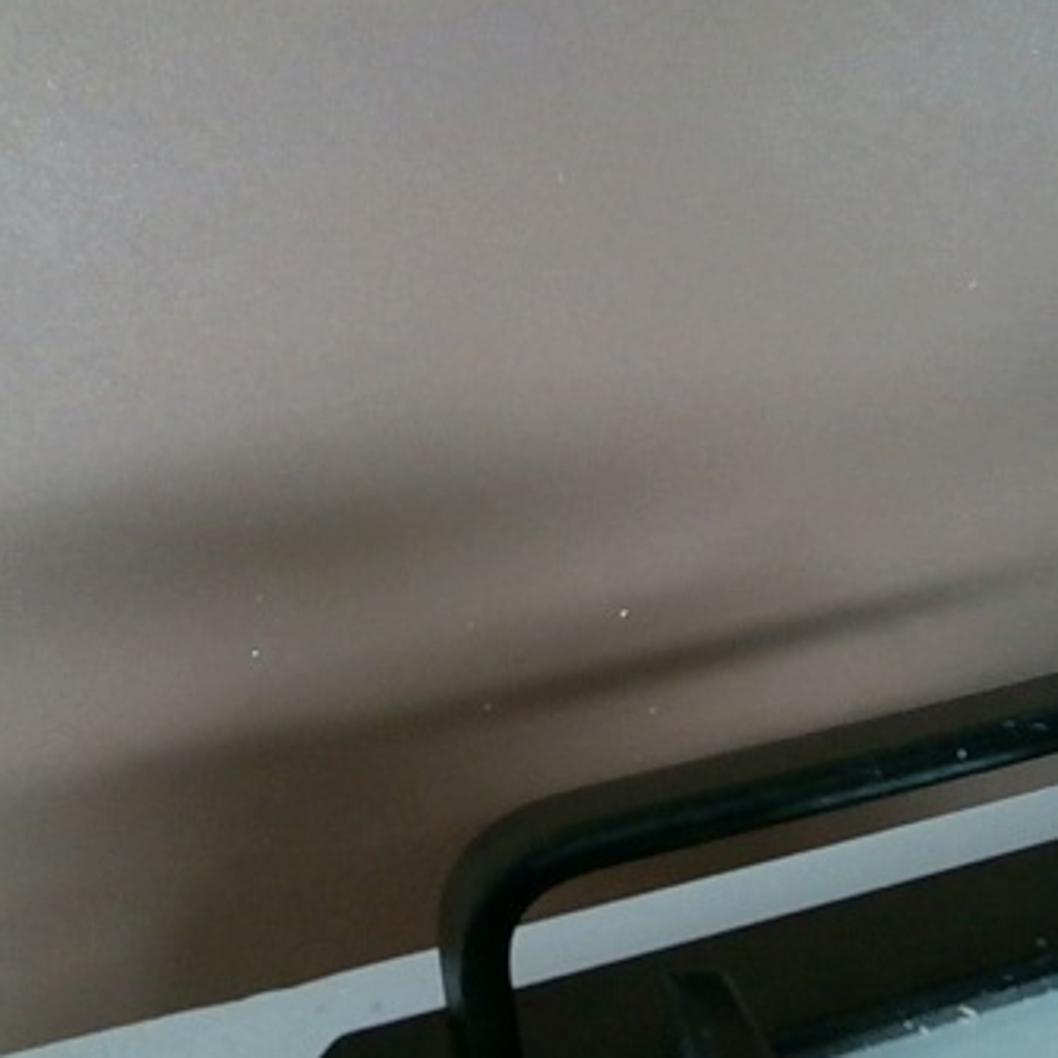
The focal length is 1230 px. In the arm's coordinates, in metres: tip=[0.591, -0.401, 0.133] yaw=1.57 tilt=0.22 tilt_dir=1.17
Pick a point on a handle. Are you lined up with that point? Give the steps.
Handle: at (882, 775)
Going straight down, the gripper lands at: (228, 697)
Error right in the image ~ 0.087 m
Error up in the image ~ 0.021 m (measured in the arm's xy plane; from this camera angle, the point appears below the landing spot)
Image right, in the arm's axes = (cos(yaw), sin(yaw)) = (cos(1.57), sin(1.57)) = (0.001, 1.000)
Image up, in the arm's axes = (-sin(yaw), cos(yaw)) = (-1.000, 0.001)
Move = error right * image right + error up * image up = 0.087 * (0.001, 1.000) + 0.021 * (-1.000, 0.001) = (-0.021, 0.087) m
Goal = tip + move = (0.591, -0.401) + (-0.021, 0.087) = (0.570, -0.314) m
Length of the move = sqrt((-0.021)**2 + 0.087**2) = 0.089 m
Lined up (within 0.02 m)? 0.089 >= 0.02, so no
